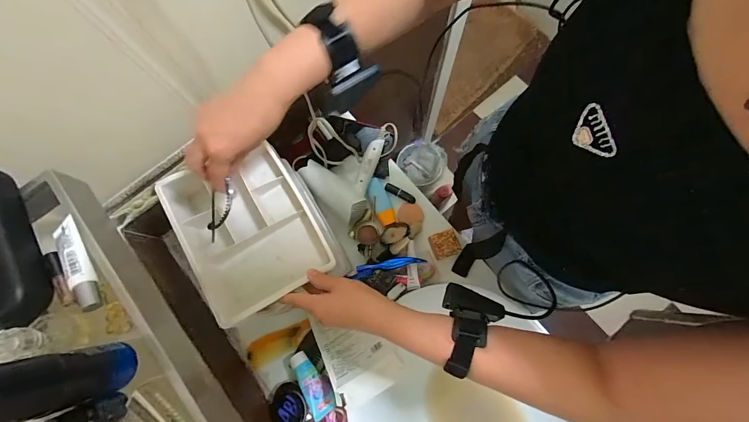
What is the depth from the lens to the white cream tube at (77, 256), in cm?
30.6
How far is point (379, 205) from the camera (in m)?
0.70
